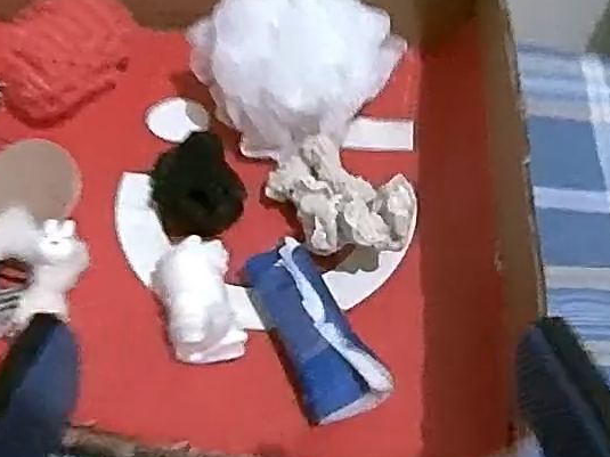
Which way should the camera turn, left or right, for the black fluffy ball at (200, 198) to leave the frame before whatever is at the centre of the current view does?
(a) right
(b) left
a
To put the black fluffy ball at the image centre by turning the camera, should the camera turn left or right?
(a) right
(b) left
b
Suppose the photo is turned upside down. Does the black fluffy ball end up nearer the top than the white cotton wad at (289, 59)?
(a) no
(b) yes
b
